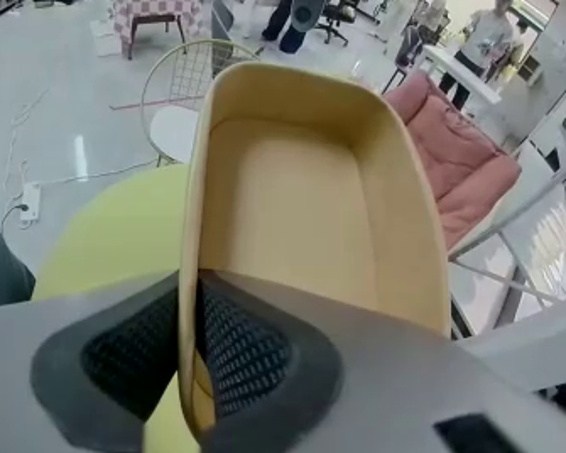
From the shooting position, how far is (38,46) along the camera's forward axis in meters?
1.217

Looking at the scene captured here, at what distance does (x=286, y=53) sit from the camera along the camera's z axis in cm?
261.7

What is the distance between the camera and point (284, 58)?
252.2 cm

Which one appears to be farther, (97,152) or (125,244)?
(97,152)

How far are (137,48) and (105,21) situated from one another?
424 millimetres

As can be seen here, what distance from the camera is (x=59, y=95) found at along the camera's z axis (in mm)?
1170

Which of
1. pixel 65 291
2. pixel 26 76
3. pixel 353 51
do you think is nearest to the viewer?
pixel 65 291

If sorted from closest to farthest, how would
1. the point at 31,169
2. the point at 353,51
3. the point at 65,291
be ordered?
the point at 65,291 < the point at 31,169 < the point at 353,51

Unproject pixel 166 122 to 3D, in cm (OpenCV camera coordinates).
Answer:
(-43.8, -39.0, 84.9)

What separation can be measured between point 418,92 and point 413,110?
87 mm

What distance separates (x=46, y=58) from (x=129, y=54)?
803mm

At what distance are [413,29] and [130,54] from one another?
2804 mm

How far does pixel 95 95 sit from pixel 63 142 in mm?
507

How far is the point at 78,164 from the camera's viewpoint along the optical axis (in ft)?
3.557

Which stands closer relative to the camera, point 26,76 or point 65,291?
point 65,291

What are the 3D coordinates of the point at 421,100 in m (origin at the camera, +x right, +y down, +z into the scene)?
(0.669, -0.519, 1.084)

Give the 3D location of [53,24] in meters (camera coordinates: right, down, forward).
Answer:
(-2.400, -2.095, 1.402)

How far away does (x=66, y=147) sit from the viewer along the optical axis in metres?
1.082

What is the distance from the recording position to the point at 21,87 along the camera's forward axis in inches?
40.61

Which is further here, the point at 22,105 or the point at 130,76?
the point at 130,76

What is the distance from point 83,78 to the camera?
1.315 metres

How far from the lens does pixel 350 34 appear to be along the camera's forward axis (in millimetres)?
3873

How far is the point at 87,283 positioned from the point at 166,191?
0.229 metres
